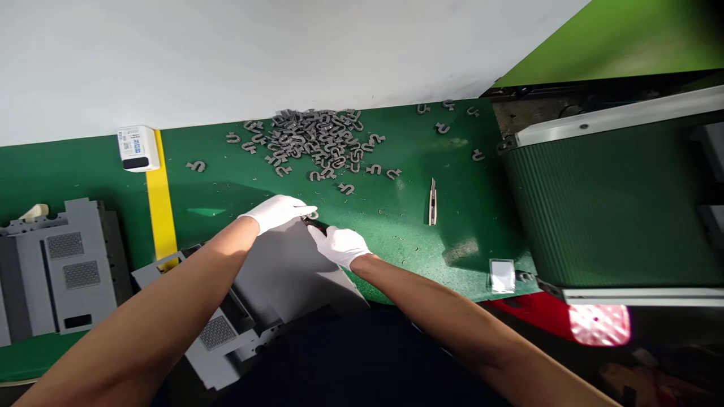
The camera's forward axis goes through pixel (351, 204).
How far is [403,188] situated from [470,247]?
0.278 m

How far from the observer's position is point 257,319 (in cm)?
41.0

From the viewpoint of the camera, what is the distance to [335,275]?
399 millimetres

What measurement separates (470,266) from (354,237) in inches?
13.61

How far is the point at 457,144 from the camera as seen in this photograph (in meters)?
0.507

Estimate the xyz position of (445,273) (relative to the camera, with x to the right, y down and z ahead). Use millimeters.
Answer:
(243, 235, 465)

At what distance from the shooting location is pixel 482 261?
48.8 cm

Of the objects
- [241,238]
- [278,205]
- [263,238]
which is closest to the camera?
[241,238]

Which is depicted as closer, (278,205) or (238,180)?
(278,205)

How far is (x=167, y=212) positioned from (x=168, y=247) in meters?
0.118

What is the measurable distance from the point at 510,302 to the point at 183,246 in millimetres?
1928

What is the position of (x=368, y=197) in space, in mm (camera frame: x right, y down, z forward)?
(46, -25, 480)

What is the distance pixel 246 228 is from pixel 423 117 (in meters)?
0.578

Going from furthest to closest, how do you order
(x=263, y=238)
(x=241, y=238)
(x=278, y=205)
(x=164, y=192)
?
(x=164, y=192) → (x=263, y=238) → (x=278, y=205) → (x=241, y=238)

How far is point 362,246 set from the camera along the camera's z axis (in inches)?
15.13

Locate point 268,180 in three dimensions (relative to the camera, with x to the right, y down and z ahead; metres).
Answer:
(-0.215, -0.084, 0.469)

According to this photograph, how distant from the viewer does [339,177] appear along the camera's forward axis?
0.478 meters

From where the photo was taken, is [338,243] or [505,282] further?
[505,282]

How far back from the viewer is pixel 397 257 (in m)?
0.454

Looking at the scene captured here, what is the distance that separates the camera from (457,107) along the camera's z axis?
20.39 inches

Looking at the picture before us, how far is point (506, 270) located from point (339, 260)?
47.1 cm

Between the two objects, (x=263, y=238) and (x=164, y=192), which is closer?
(x=263, y=238)

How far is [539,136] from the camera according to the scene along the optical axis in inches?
14.41
